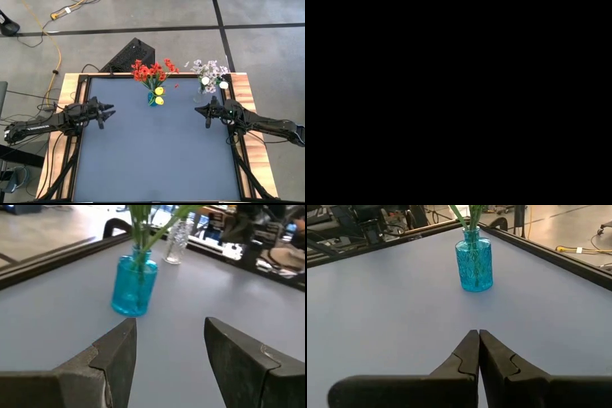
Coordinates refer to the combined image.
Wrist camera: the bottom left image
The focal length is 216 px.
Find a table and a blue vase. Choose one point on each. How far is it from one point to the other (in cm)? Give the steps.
Table: at (215, 308), depth ≈ 43.5 cm
Blue vase: at (133, 288), depth ≈ 33.4 cm
Gap across the image ≈ 16.2 cm
Depth gap = 43.5 - 33.4 = 10.1 cm
Distance = sqrt(gap across the image^2 + depth gap^2) = sqrt(16.2^2 + 10.1^2) = 19.1 cm
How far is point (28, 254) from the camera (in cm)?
212.3
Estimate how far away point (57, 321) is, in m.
0.302
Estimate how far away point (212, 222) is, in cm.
57.9
